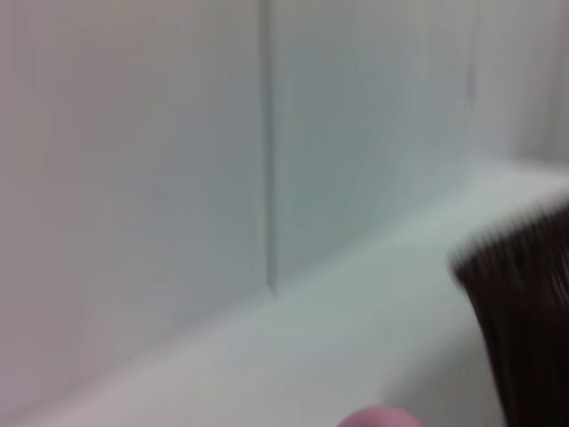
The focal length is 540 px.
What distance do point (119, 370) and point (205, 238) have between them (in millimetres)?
132

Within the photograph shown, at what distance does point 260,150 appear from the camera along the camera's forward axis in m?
0.512

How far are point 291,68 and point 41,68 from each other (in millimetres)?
232

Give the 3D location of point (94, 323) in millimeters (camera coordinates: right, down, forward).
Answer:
(-145, 85, 431)

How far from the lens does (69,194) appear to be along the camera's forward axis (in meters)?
0.391

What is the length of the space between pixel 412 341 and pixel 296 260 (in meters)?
0.155

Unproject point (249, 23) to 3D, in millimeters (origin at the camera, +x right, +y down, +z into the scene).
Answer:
(-25, -165, 466)

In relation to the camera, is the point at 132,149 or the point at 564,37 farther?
the point at 564,37

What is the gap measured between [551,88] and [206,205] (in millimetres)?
761

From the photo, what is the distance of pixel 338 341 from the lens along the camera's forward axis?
0.486 metres

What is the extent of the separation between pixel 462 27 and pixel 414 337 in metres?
0.426

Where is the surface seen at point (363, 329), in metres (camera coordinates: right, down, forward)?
(0.079, 0.106, 0.504)

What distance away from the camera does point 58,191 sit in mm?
385

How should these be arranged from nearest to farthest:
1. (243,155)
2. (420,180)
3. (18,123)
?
(18,123)
(243,155)
(420,180)

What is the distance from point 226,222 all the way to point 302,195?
0.102m

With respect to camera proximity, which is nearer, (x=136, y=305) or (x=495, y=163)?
(x=136, y=305)

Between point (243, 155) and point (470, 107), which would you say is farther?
point (470, 107)

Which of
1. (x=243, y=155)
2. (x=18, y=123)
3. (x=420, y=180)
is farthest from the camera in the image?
(x=420, y=180)

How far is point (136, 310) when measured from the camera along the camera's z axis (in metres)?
0.456

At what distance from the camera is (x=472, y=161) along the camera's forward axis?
0.820 m

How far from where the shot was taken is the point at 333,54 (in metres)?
0.547

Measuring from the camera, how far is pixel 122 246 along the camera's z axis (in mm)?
433

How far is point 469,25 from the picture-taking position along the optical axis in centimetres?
71.5
